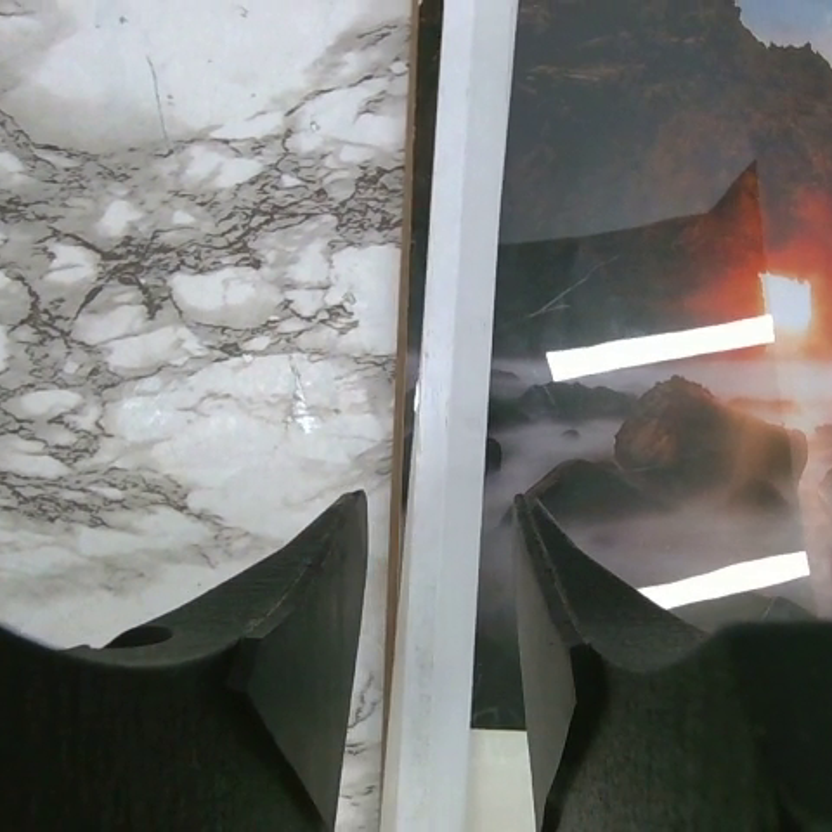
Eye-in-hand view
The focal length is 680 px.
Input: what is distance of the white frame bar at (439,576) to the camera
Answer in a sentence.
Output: It's roughly 25.5cm from the lens.
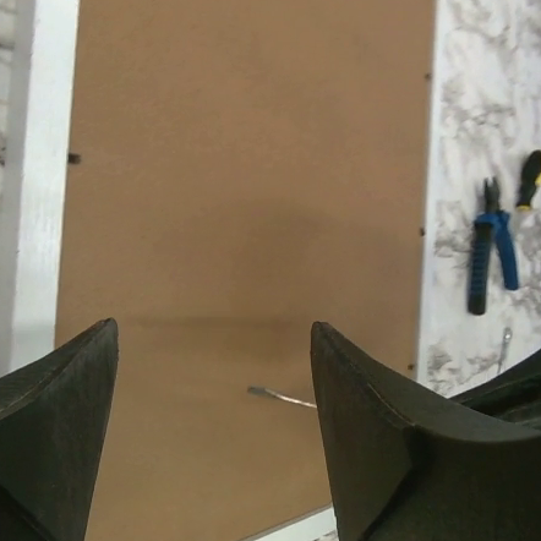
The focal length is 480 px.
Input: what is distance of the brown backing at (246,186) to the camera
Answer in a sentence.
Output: It's roughly 27.6cm from the lens.
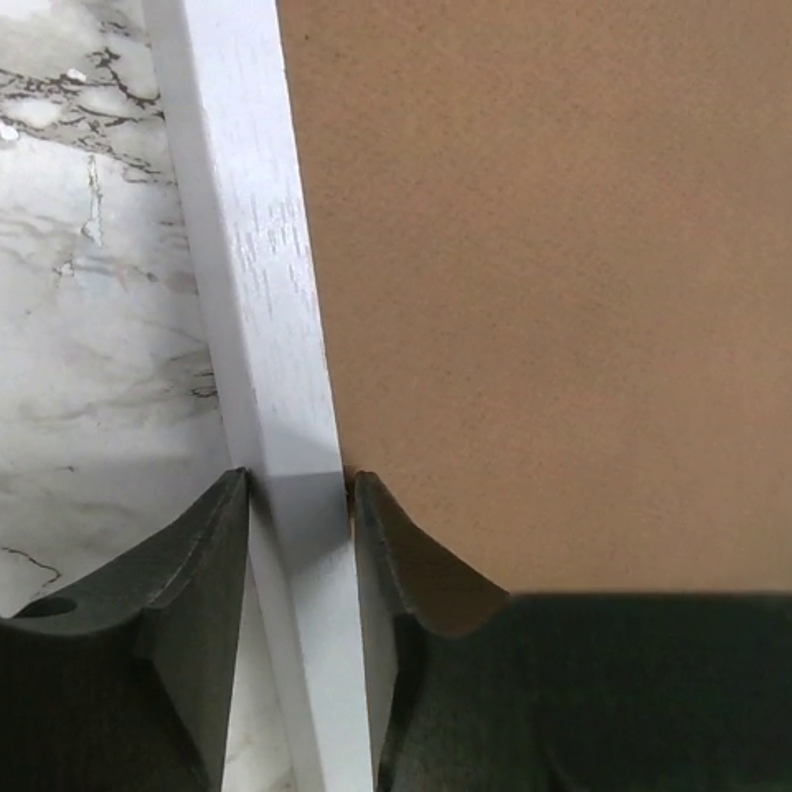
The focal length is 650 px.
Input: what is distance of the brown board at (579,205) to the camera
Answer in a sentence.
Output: It's roughly 17.3cm from the lens.
